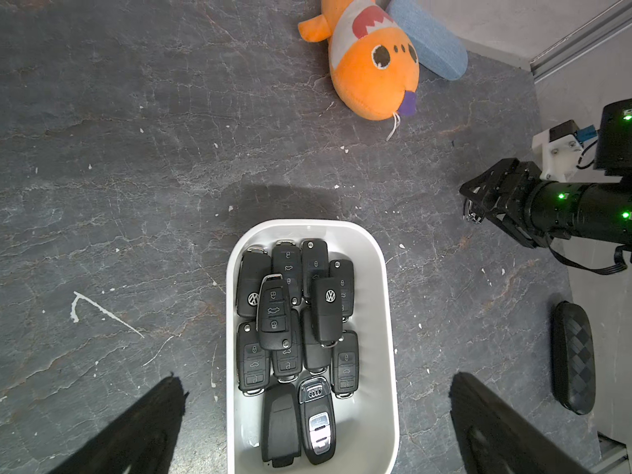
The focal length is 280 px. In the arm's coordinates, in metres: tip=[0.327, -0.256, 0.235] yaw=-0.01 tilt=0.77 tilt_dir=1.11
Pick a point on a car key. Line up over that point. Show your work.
Car key: pixel (346, 350)
Going straight down, the gripper lands at: (239, 333)
Offset right in the picture ≈ 0.121 m
Offset up in the picture ≈ -0.022 m
Picture right, in the arm's axes = (cos(yaw), sin(yaw)) = (cos(-0.01), sin(-0.01)) = (1.000, -0.010)
Picture up, in the arm's axes = (-sin(yaw), cos(yaw)) = (0.010, 1.000)
Move = offset right * picture right + offset up * picture up = 0.121 * (1.000, -0.010) + (-0.022) * (0.010, 1.000) = (0.121, -0.023) m
Goal = tip + move = (0.327, -0.256) + (0.121, -0.023) = (0.448, -0.279) m
Length of the move = sqrt(0.121^2 + (-0.023)^2) = 0.123 m
Lined up to begin with (within 0.02 m)? 0.123 >= 0.02, so no
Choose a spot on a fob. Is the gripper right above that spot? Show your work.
Fob: pixel (319, 434)
Going straight down, the gripper lands at: (239, 333)
Offset right in the picture ≈ 0.088 m
Offset up in the picture ≈ -0.100 m
Picture right, in the arm's axes = (cos(yaw), sin(yaw)) = (cos(-0.01), sin(-0.01)) = (1.000, -0.010)
Picture up, in the arm's axes = (-sin(yaw), cos(yaw)) = (0.010, 1.000)
Move = offset right * picture right + offset up * picture up = 0.088 * (1.000, -0.010) + (-0.100) * (0.010, 1.000) = (0.087, -0.101) m
Goal = tip + move = (0.327, -0.256) + (0.087, -0.101) = (0.414, -0.357) m
Length of the move = sqrt(0.087^2 + (-0.101)^2) = 0.133 m
Lined up (within 0.02 m)? 0.133 >= 0.02, so no
